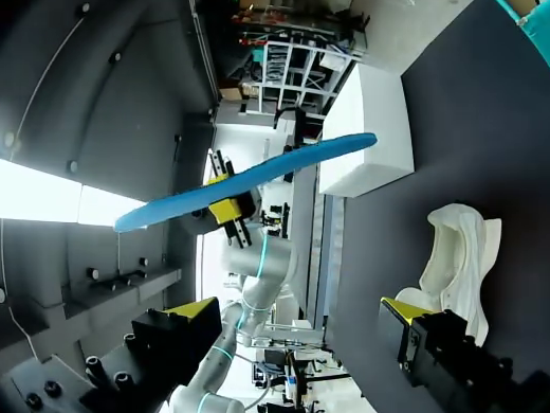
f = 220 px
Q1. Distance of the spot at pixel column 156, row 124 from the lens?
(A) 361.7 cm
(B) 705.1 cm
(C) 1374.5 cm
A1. (A)

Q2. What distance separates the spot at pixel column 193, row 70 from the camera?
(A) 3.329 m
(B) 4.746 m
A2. (A)

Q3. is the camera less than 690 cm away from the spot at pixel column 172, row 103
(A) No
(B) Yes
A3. (B)

